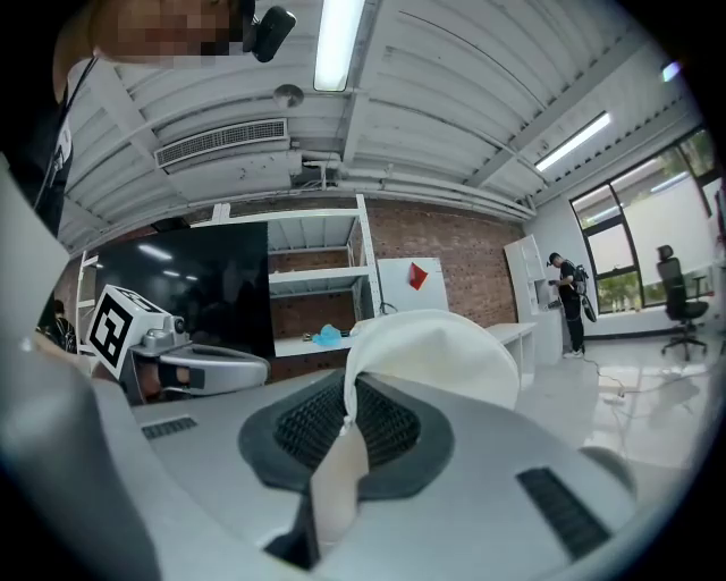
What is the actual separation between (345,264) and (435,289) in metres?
0.900

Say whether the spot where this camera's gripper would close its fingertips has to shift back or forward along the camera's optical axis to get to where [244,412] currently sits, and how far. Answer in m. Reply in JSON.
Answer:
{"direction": "back", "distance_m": 0.052}

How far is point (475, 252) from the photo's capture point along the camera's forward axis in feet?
7.058

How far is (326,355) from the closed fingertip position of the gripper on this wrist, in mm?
1571

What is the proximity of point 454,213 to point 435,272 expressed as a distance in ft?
5.379

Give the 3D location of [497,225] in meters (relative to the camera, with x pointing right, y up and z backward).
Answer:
(2.489, 1.133, -2.403)

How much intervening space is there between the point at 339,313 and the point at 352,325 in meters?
0.164

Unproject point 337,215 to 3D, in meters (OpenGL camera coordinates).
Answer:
(-0.121, 0.495, -1.078)

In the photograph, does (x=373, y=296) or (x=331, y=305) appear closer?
(x=373, y=296)

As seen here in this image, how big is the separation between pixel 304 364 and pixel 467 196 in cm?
291.9

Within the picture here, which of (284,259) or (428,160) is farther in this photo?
(428,160)

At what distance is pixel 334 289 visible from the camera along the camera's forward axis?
1.596 m

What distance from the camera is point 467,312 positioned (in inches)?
77.27

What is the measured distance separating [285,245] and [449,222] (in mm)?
2131

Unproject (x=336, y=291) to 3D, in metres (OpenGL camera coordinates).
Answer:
(-0.184, -0.013, -1.613)

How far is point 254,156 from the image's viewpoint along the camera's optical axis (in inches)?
44.49

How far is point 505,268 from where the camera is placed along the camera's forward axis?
89.10 inches

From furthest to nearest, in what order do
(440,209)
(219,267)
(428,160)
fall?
(440,209), (428,160), (219,267)

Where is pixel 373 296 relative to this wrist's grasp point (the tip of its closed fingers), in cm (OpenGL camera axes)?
(11.5, 1.0, -91.7)

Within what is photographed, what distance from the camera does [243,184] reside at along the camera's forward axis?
137.5cm

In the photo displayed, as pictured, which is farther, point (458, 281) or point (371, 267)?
point (458, 281)

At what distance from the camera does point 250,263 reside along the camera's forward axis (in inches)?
29.81

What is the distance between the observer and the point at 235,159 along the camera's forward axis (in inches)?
43.07

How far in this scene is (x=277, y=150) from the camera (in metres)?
1.185

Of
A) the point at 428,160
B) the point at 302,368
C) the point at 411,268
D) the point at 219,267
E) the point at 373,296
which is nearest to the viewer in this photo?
the point at 219,267

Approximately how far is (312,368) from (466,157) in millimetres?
3081

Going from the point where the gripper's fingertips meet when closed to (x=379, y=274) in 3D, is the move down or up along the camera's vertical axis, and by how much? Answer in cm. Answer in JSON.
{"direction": "up", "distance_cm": 15.6}
